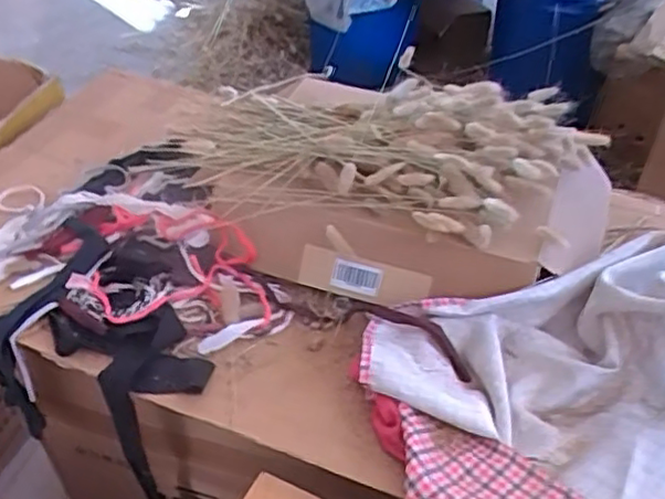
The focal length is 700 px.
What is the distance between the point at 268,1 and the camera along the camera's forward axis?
7.441 ft

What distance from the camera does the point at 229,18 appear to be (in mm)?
2275

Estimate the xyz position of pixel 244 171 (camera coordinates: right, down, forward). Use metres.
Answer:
(-0.095, -0.084, 0.759)

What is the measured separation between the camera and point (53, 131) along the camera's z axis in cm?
101.2

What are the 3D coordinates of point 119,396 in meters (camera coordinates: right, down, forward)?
(-0.205, 0.142, 0.677)

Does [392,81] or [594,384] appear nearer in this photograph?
[594,384]

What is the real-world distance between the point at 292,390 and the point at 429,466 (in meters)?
0.156

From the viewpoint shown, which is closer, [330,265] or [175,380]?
[175,380]

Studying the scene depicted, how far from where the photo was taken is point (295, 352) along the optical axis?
68.0 centimetres

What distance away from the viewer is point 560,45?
140.7cm

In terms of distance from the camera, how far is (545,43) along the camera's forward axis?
138.1cm

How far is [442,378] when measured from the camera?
2.075 feet

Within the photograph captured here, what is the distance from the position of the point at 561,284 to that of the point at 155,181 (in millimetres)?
517

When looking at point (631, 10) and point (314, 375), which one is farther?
point (631, 10)

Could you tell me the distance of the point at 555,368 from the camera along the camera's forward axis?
624 millimetres

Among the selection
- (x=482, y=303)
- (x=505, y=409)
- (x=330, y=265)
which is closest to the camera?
(x=505, y=409)

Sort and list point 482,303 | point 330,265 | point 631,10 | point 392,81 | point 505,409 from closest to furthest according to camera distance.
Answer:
point 505,409
point 482,303
point 330,265
point 392,81
point 631,10

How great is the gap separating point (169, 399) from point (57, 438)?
1.075 feet

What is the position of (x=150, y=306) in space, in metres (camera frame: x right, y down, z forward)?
(-0.182, 0.057, 0.706)

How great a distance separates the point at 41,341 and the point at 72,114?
0.455 meters

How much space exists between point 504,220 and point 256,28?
1.697 metres

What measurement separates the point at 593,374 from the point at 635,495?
0.395ft

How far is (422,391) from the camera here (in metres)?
0.589
